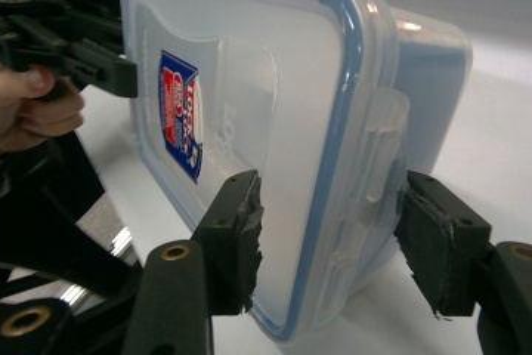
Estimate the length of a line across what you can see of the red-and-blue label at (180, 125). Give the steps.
Real size ≈ 6.1 cm
Endpoints: (178, 59), (182, 165)
Size in the image = √((182 - 178)² + (165 - 59)²) = 106 px
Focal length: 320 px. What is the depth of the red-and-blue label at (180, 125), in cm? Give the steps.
Distance = focal length × real size / size in the image = 320 × 6.1 / 106 = 18.4 cm
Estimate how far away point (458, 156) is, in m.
0.17
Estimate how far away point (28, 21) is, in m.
0.20
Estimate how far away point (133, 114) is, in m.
0.23
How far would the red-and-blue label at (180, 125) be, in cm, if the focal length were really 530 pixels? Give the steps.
Distance = focal length × real size / size in the image = 530 × 6.1 / 106 = 30.5 cm
